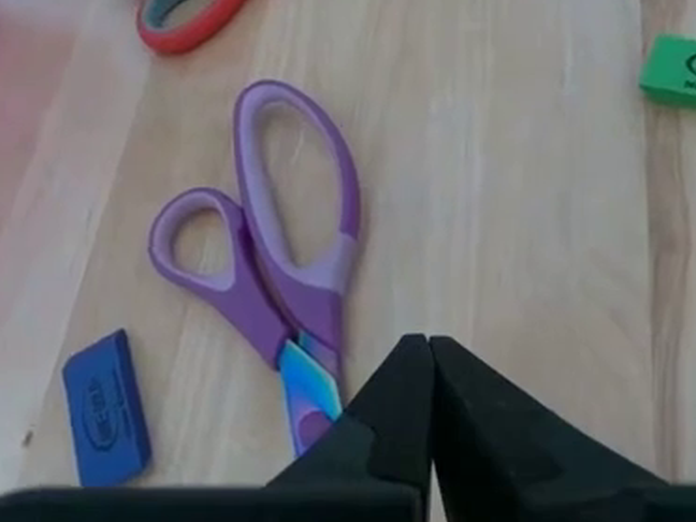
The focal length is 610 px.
Q: I'm trying to tell which is farther from the camera, the surface at (427,408) or the surface at (25,79).
A: the surface at (25,79)
Q: depth of the surface at (197,414)
A: about 18.4 cm
Q: Looking at this photo, is the surface at (320,40) or the surface at (203,433) farther from where the picture was taken?
A: the surface at (320,40)
Q: Which is nearer to us in this shot, the surface at (64,186) or the surface at (620,189)?
A: the surface at (620,189)
Q: what's the real distance the surface at (25,79) to the surface at (320,40)
A: about 14.3 cm
